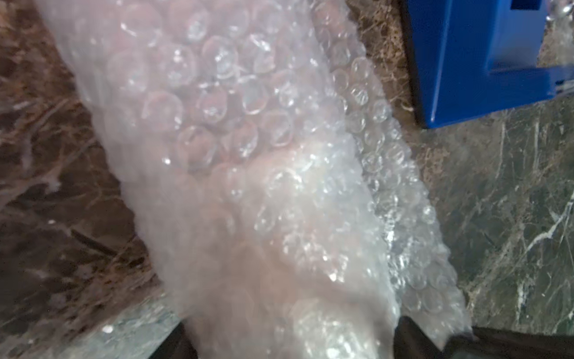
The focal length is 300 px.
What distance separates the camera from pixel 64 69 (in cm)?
10.5

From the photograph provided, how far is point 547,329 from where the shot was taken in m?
0.266

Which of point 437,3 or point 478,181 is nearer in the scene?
point 437,3

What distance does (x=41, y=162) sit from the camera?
0.104 meters

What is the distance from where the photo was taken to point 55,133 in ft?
0.345

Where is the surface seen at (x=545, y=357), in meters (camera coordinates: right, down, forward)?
(0.089, 0.057, 0.103)

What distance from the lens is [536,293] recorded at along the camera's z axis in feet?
0.842

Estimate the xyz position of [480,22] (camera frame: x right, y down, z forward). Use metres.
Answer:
(0.095, -0.072, 0.140)

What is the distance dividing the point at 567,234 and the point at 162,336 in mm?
360

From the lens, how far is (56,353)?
4.26 inches

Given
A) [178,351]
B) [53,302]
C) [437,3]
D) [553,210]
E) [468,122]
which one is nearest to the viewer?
[178,351]

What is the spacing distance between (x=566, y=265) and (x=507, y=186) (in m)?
0.126

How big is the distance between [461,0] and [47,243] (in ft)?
0.667

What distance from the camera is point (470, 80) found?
14.9cm

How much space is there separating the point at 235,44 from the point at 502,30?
5.46 inches

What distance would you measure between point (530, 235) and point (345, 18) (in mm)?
238

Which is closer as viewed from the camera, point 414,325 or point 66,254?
point 414,325

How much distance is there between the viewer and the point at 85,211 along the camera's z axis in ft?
0.361

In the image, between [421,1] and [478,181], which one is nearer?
[421,1]

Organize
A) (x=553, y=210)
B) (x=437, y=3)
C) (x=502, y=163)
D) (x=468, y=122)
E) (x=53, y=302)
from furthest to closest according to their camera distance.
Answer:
(x=553, y=210), (x=502, y=163), (x=468, y=122), (x=437, y=3), (x=53, y=302)

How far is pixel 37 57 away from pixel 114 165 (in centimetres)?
4.4

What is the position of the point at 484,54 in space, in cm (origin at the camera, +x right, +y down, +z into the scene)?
(9.8, -5.8, 14.2)

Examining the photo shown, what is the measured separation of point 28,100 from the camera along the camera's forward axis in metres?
0.102
